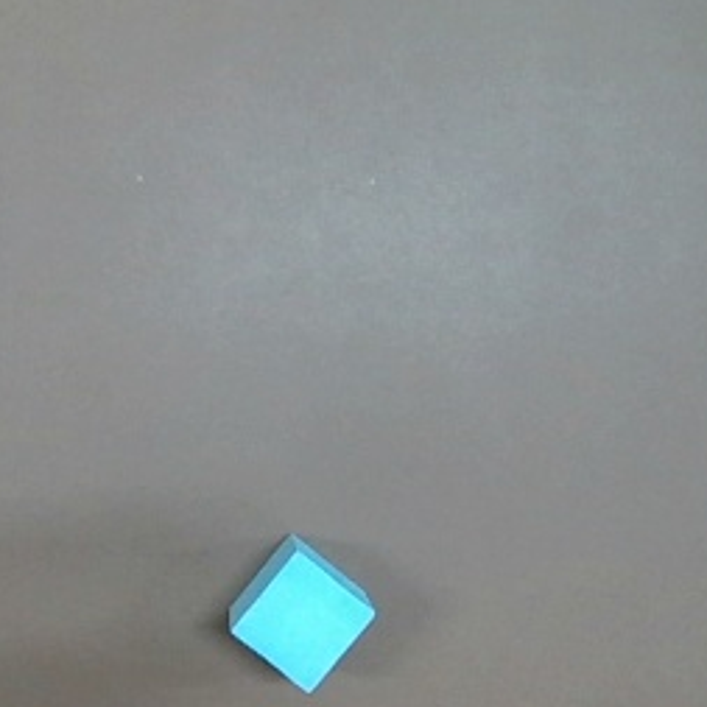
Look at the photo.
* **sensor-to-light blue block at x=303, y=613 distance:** 610 millimeters.
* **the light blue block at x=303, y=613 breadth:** 68 millimeters.
